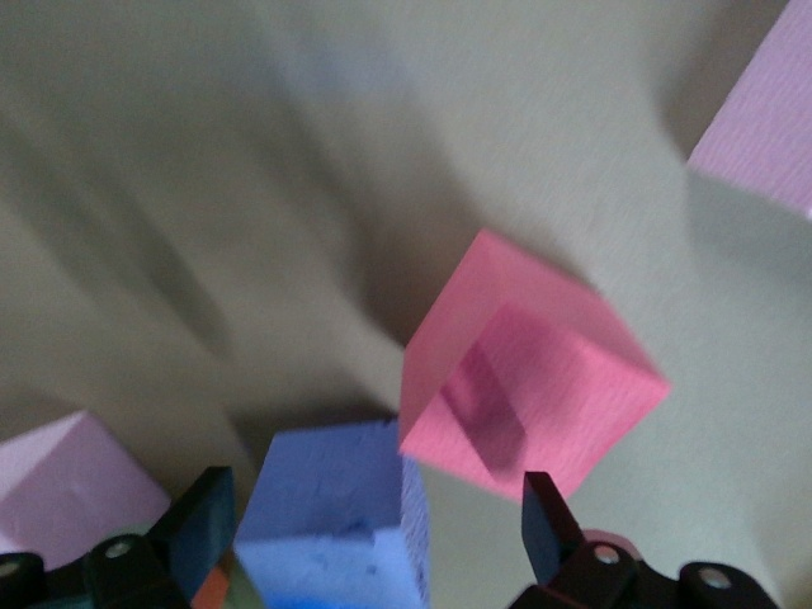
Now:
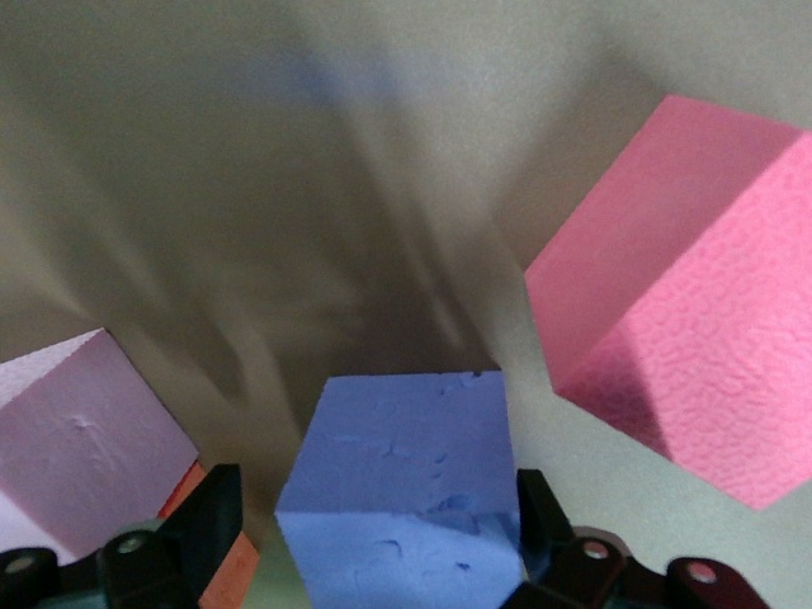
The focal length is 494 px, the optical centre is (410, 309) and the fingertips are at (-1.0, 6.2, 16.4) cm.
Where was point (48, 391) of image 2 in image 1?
[47, 465]
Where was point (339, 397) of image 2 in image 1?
[282, 450]
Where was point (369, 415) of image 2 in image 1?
[304, 463]
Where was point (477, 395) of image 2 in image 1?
[381, 440]
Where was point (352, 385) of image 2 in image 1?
[291, 439]
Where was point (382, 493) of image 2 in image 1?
[310, 522]
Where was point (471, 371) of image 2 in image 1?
[382, 419]
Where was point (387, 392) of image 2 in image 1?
[318, 443]
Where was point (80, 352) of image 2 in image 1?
[71, 433]
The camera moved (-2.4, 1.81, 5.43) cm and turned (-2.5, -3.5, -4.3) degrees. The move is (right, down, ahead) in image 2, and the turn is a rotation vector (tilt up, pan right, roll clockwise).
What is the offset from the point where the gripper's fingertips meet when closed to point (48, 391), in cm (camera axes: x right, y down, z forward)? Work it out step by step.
Same point in image 1: (47, 465)
Lens distortion: small
Without the rotation = (47, 465) rotated by (2.5, 3.5, 4.3) degrees = (86, 411)
Disparity in x = 86 - 48 = 38 px
Pixels from centre = 86 - 410 = -324 px
Depth = (focal length * move right - pixels from centre * move ahead) / disparity = (494 * (-2.4) - (-324) * 5.43) / 38 = (-1185.6 - (-1759.32)) / 38 = 573.72 / 38 = 15.1 cm
Right of the camera = (x - centre x) * depth / focal length = (48 - 410) * 15.1 / 494 = -11.1 cm
Down from the camera = (y - centre y) * depth / focal length = (391 - 309) * 15.1 / 494 = 2.5 cm
From the fingertips = (right, down, depth) - fingertips = (-11.1, 2.5, 15.1) - (-1.0, 6.2, 16.4) = (-10.1, -3.7, -1.3) cm
Would closing now pinch that exact spot? no
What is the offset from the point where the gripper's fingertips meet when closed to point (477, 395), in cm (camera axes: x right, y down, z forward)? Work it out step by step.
Same point in image 1: (381, 440)
Lens distortion: small
Without the rotation = (381, 440) rotated by (2.5, 3.5, 4.3) degrees = (403, 416)
Disparity in x = 403 - 477 = -74 px
Pixels from centre = 403 - 410 = -7 px
Depth = (focal length * move right - pixels from centre * move ahead) / disparity = (494 * (-2.4) - (-7) * 5.43) / (-74) = (-1185.6 - (-38.01)) / (-74) = -1147.59 / (-74) = 15.5 cm
Right of the camera = (x - centre x) * depth / focal length = (477 - 410) * 15.5 / 494 = 2.1 cm
Down from the camera = (y - centre y) * depth / focal length = (395 - 309) * 15.5 / 494 = 2.7 cm
From the fingertips = (right, down, depth) - fingertips = (2.1, 2.7, 15.5) - (-1.0, 6.2, 16.4) = (3.1, -3.5, -0.9) cm
Would closing now pinch that exact spot? no
